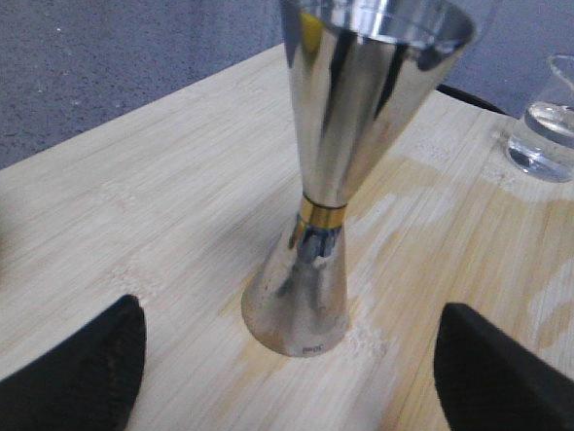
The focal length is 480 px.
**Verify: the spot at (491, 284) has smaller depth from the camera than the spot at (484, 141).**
Yes

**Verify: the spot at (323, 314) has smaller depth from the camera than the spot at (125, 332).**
No

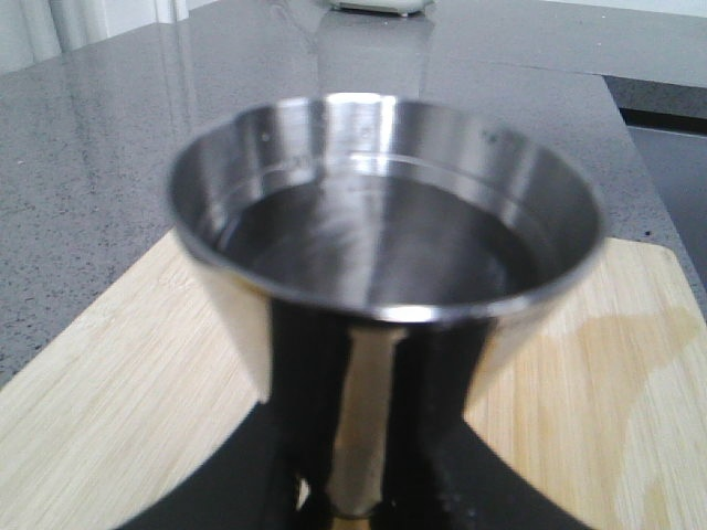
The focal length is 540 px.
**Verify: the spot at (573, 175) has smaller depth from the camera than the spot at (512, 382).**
Yes

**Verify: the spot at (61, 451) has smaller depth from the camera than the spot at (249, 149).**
No

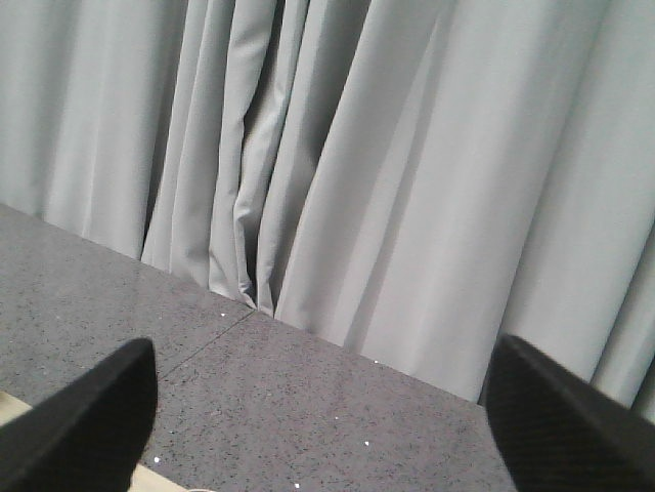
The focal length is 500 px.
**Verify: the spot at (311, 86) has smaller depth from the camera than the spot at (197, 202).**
Yes

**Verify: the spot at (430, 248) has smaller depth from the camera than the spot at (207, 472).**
No

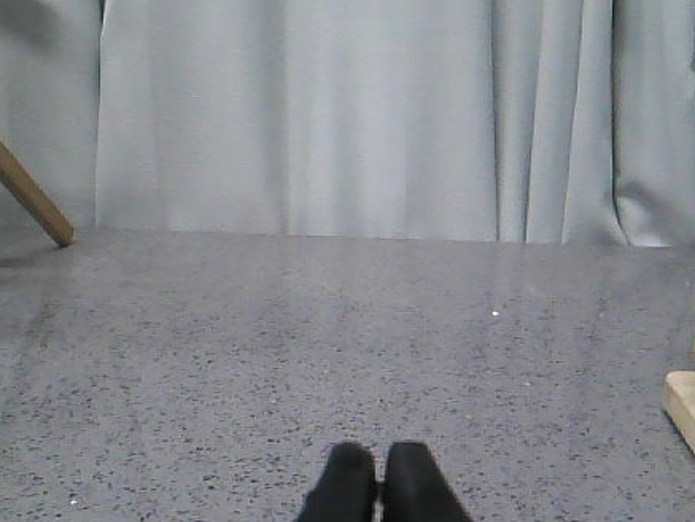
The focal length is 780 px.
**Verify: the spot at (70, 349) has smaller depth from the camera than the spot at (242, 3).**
Yes

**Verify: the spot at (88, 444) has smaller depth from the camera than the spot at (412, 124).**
Yes

